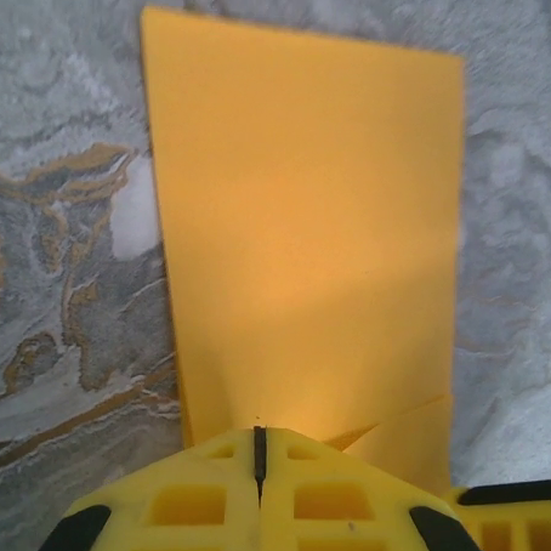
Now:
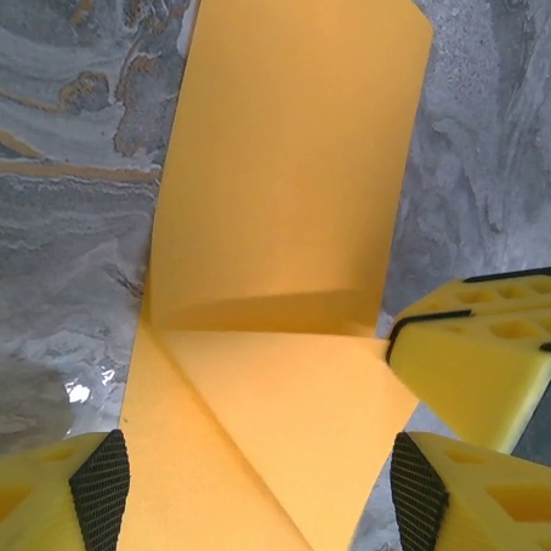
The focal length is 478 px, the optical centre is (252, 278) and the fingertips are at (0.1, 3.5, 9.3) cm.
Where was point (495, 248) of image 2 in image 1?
out of view
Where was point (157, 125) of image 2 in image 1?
[122, 341]
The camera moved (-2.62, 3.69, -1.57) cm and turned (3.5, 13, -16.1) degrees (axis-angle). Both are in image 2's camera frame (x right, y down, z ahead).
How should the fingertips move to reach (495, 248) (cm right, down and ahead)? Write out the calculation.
Same point in image 1: out of view, so can't triangulate
Estimated depth ≈ 27.1 cm
Right of the camera = (x - centre x) * depth / focal length = (495 - 252) * 27.1 / 478 = 13.8 cm
Down from the camera = (y - centre y) * depth / focal length = (248 - 278) * 27.1 / 478 = -1.7 cm
Offset = (right, down, depth) - fingertips = (13.8, -1.7, 27.1) - (0.1, 3.5, 9.3) = (13.7, -5.2, 17.8) cm
Is that point where the fingertips would close? no
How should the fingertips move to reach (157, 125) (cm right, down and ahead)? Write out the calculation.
Same point in image 1: (122, 341)
Lens distortion: small
Corrected for the turn = (122, 341) rotated by (-3.5, -13, 16.1) degrees = (-23, 319)
Parallax in y = 319 - 125 = 194 px
Pixels from centre = 319 - 278 = 41 px
Depth = (focal length * move down - pixels from centre * move ahead) / parallax = (478 * 3.69 - 41 * (-1.57)) / 194 = (1763.82 - (-64.37)) / 194 = 1828.19 / 194 = 9.4 cm
Right of the camera = (x - centre x) * depth / focal length = (157 - 252) * 9.4 / 478 = -1.9 cm
Down from the camera = (y - centre y) * depth / focal length = (125 - 278) * 9.4 / 478 = -3.0 cm
Offset = (right, down, depth) - fingertips = (-1.9, -3.0, 9.4) - (0.1, 3.5, 9.3) = (-2.0, -6.5, 0.1) cm
Is that point where the fingertips would close? no
